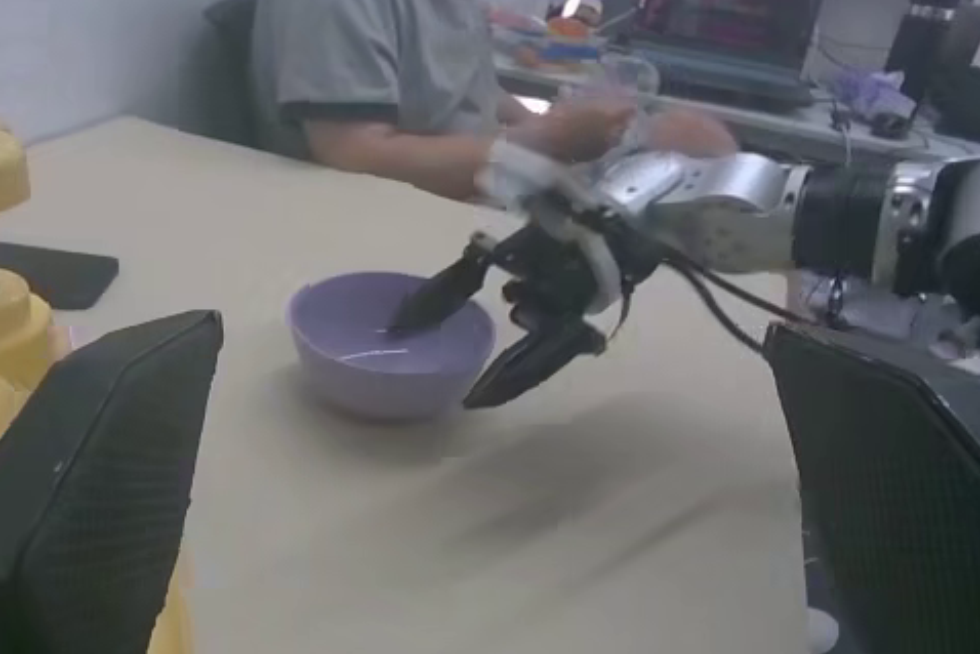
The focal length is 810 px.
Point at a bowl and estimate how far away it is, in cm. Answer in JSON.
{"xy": [390, 343], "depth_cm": 52.0}
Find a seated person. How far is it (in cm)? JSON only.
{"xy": [402, 7], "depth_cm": 95.6}
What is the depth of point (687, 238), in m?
0.433
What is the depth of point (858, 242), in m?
0.394
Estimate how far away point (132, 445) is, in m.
0.074
